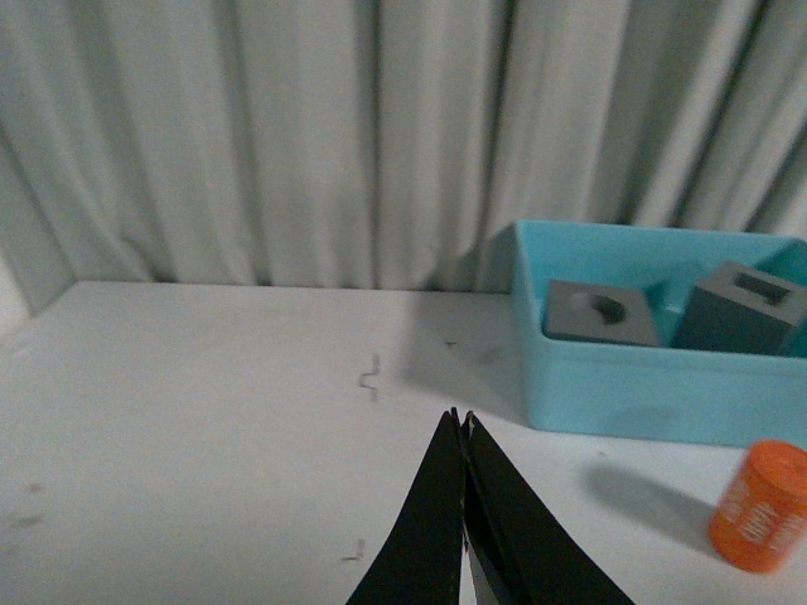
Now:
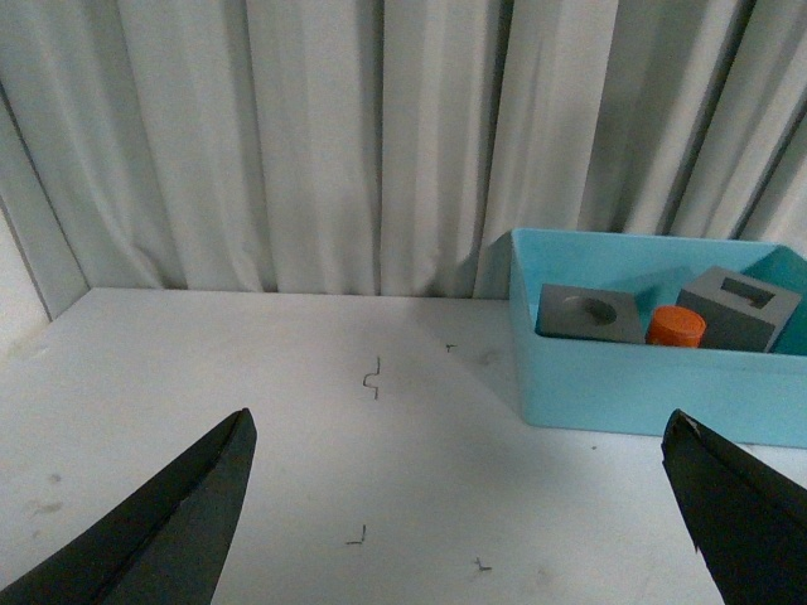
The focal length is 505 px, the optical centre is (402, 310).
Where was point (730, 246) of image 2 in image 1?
[743, 239]
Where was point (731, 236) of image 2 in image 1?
[744, 229]
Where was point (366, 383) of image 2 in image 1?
[363, 384]
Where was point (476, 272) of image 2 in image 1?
[478, 265]
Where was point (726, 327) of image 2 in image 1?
[741, 325]
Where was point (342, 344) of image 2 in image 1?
[338, 342]
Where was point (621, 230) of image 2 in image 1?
[629, 222]
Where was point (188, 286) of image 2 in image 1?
[177, 279]
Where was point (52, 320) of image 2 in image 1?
[35, 316]
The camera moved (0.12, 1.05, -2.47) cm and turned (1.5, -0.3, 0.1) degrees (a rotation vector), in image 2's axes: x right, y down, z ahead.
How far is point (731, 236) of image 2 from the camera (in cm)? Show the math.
Same point in image 1: (744, 229)
Lens distortion: small
With the camera's turn undone = (744, 229) rotated by (-1.5, 0.3, -0.1) degrees = (746, 242)
Shift in x = 746 - 731 = 15 px
Pixels from centre = 746 - 402 = 344 px
Depth = (focal length × move right - pixels from centre × move ahead) / shift = (505 × 0.12 - 344 × (-2.47)) / 15 = (60.6 - (-849.68)) / 15 = 910.28 / 15 = 60.7 cm
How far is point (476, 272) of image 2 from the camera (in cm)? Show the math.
Same point in image 1: (478, 265)
Lens distortion: small
With the camera's turn undone = (478, 265) rotated by (-1.5, 0.3, -0.1) degrees = (480, 278)
Shift in y = 278 - 272 = 6 px, too small to triangulate
Estimated depth ≈ 64.3 cm
